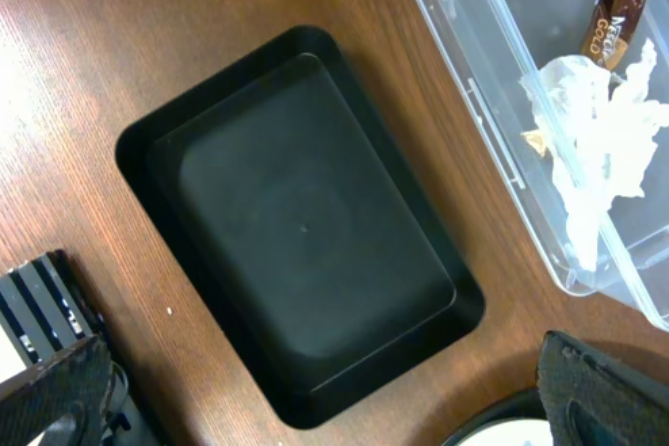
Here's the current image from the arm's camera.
How much does the wrist need to advance for the fingertips to be even with the shallow black tray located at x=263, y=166, in inches? Leave out the unit.
10.7
how far left-right is the shallow black tray relative to the hand
(Unit: inches)
left 2.2
